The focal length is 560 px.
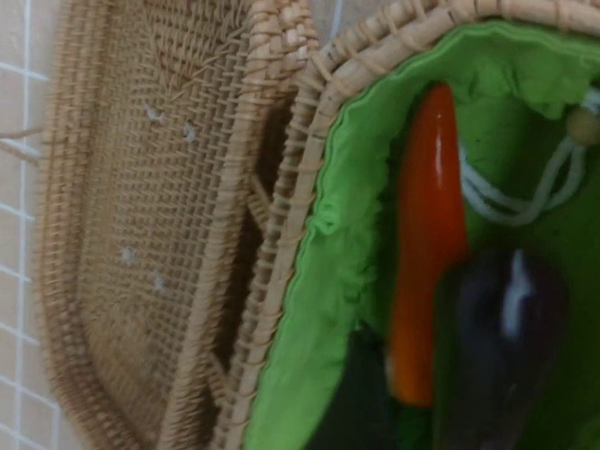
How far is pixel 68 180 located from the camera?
0.32 metres

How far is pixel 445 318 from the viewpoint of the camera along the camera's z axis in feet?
0.71

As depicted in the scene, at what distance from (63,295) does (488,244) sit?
256 mm

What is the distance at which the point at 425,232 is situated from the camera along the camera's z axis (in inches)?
8.72

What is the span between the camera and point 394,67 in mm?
145

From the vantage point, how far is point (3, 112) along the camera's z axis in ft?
1.33

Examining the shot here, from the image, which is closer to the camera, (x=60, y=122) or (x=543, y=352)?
(x=543, y=352)

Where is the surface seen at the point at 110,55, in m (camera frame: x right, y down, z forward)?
(-0.099, -0.089, 0.298)

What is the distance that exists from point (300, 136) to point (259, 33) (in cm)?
6.3

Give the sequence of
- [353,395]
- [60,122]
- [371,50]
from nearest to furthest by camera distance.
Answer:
[353,395], [371,50], [60,122]

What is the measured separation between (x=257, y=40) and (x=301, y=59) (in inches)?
0.67

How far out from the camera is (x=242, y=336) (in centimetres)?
18.1

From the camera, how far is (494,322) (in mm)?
203

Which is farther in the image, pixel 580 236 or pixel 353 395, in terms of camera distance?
pixel 580 236

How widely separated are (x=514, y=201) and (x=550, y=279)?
34 millimetres

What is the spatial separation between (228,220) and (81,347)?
0.20 m

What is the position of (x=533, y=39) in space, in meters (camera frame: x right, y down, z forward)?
(0.055, -0.044, 0.133)

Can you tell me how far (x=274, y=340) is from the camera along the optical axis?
175 millimetres

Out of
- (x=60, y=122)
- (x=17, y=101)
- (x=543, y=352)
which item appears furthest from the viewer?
(x=17, y=101)

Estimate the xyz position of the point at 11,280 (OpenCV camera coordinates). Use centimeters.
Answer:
(-22.4, 4.3, 44.3)

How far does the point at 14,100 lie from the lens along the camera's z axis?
399 millimetres

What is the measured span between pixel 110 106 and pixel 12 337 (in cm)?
25.1

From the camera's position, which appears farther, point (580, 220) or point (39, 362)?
point (39, 362)
